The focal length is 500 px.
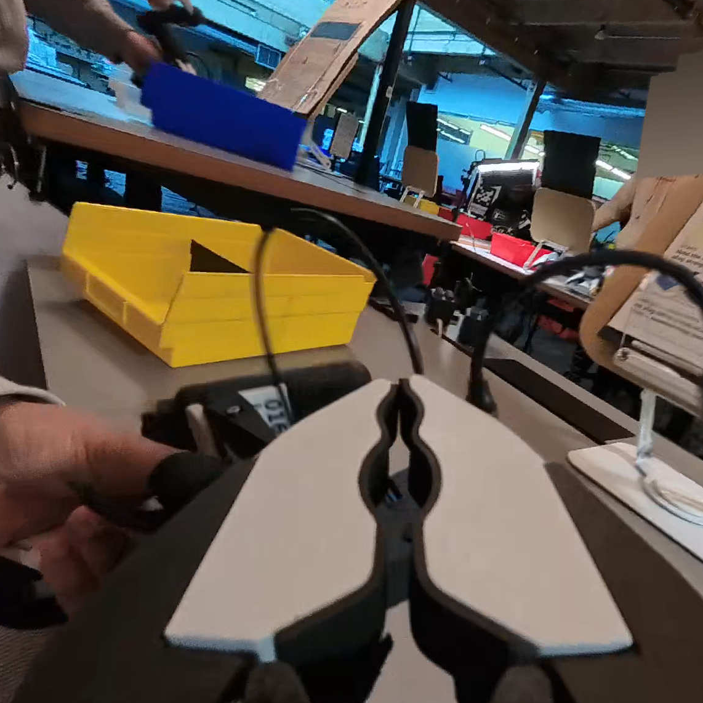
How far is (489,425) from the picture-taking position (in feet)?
0.341

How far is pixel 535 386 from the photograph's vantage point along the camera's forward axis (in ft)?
2.467

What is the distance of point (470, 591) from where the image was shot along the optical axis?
2.60 inches

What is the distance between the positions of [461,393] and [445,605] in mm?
600

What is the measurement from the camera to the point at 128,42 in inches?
38.94

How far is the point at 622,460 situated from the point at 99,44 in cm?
113.4

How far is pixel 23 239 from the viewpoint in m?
0.752

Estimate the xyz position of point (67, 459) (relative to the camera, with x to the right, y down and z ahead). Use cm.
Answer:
(-11.1, 4.5, 20.8)

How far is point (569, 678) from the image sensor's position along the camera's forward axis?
0.054 m

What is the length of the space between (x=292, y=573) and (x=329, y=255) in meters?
0.667

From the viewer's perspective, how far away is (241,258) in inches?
29.77

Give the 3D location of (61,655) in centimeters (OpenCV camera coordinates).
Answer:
(-3.6, 3.9, 6.2)

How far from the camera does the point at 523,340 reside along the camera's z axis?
341.2cm

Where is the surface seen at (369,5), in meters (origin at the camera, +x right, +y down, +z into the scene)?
(0.064, -0.855, 1.368)

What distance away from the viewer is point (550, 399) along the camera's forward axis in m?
0.725
